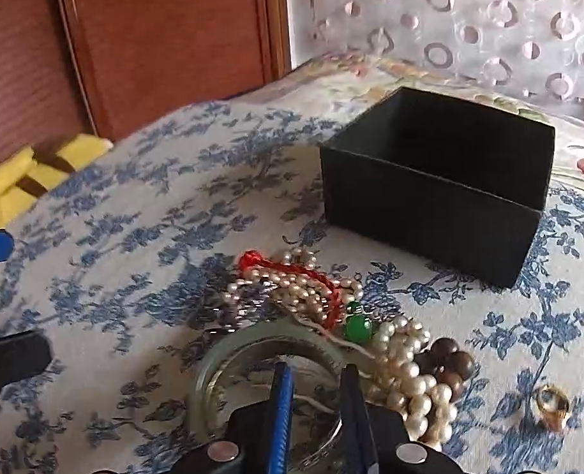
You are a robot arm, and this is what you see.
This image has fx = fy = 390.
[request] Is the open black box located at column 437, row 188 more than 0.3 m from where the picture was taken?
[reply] No
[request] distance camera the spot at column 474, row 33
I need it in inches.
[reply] Around 64.6 in
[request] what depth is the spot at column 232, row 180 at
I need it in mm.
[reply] Around 312 mm
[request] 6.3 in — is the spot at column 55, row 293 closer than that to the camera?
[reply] No
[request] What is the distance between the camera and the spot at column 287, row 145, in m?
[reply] Around 0.348 m
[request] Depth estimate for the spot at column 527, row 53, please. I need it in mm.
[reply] Around 1542 mm
